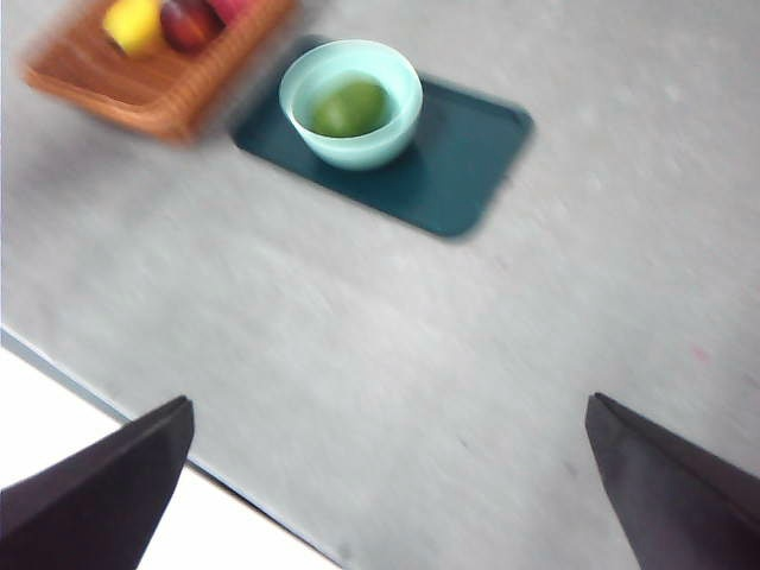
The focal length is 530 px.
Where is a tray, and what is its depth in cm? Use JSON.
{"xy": [162, 77], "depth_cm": 57.7}
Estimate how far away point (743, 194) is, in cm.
47.0
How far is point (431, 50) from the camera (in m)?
0.586
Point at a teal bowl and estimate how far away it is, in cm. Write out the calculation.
Position in the image: (323, 68)
Endpoints: (318, 47), (395, 157)
Size in pixels = √((395 − 318)² + (157 − 47)²) = 134 px
True size ≈ 12.3 cm
Distance from the camera = focal length × true size / size in pixels = 530 × 12.3 / 134 = 48.6 cm
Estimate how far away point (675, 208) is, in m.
0.468
